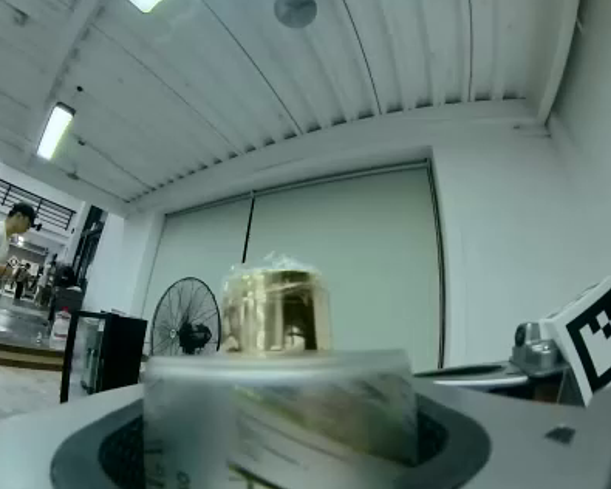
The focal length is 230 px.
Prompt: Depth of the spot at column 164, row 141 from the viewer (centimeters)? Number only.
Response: 221.2

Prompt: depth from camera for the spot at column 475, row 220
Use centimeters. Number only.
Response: 137.0

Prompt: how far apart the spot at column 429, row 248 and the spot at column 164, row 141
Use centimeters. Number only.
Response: 277.3

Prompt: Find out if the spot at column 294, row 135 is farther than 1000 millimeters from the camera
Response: yes

